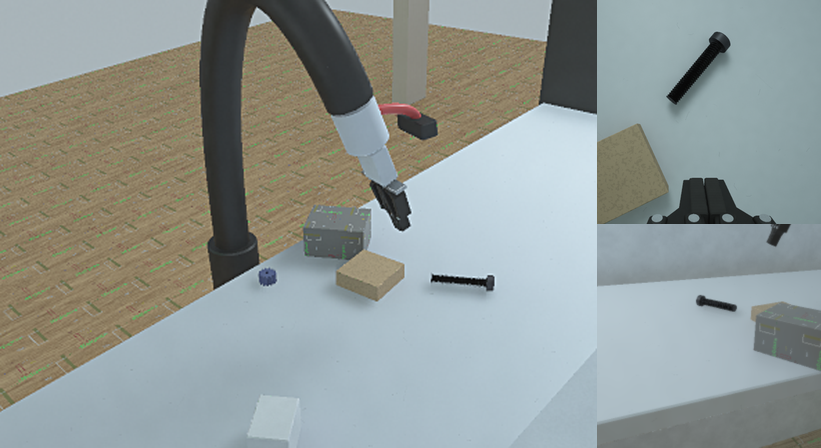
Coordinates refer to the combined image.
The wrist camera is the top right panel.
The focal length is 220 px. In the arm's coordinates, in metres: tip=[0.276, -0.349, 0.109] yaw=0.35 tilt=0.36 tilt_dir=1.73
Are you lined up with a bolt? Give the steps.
Bolt: pixel (700, 65)
Spot straight below the gripper: (685, 159)
Error right in the image ≈ 0.018 m
Error up in the image ≈ 0.107 m
Image right, in the arm's axes = (cos(yaw), sin(yaw)) = (cos(0.35), sin(0.35)) = (0.939, 0.343)
Image up, in the arm's axes = (-sin(yaw), cos(yaw)) = (-0.343, 0.939)
Move = error right * image right + error up * image up = 0.018 * (0.939, 0.343) + 0.107 * (-0.343, 0.939) = (-0.020, 0.107) m
Target = tip + move = (0.276, -0.349) + (-0.020, 0.107) = (0.256, -0.242) m
Distance to move = sqrt((-0.020)^2 + 0.107^2) = 0.109 m
Lined up (within 0.02 m)? 0.109 >= 0.02, so no
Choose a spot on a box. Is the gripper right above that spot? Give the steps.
Box: pixel (618, 174)
Spot straight below the gripper: (685, 159)
Error right in the image ≈ -0.072 m
Error up in the image ≈ -0.010 m
Image right, in the arm's axes = (cos(yaw), sin(yaw)) = (cos(0.35), sin(0.35)) = (0.939, 0.343)
Image up, in the arm's axes = (-sin(yaw), cos(yaw)) = (-0.343, 0.939)
Move = error right * image right + error up * image up = -0.072 * (0.939, 0.343) + (-0.010) * (-0.343, 0.939) = (-0.064, -0.034) m
Target = tip + move = (0.276, -0.349) + (-0.064, -0.034) = (0.212, -0.383) m
Distance to move = sqrt((-0.064)^2 + (-0.034)^2) = 0.072 m
Lined up (within 0.02 m)? 0.072 >= 0.02, so no
